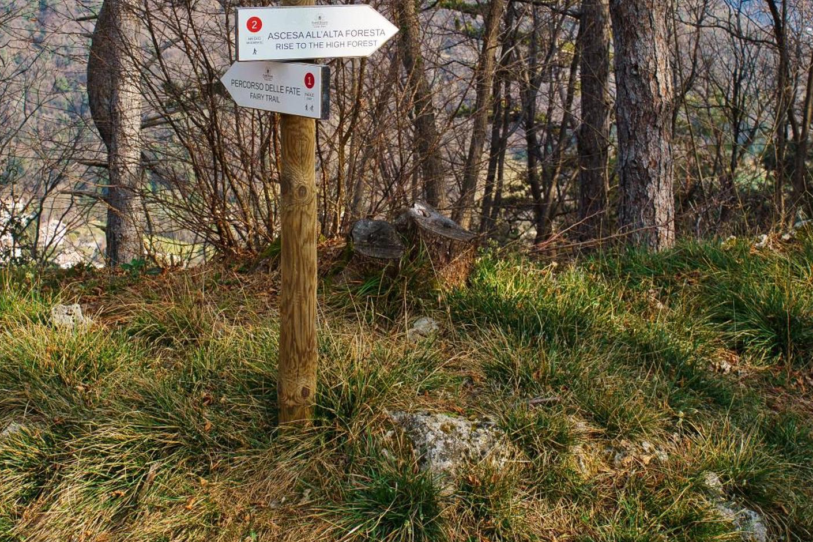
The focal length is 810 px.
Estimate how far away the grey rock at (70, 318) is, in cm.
463.7
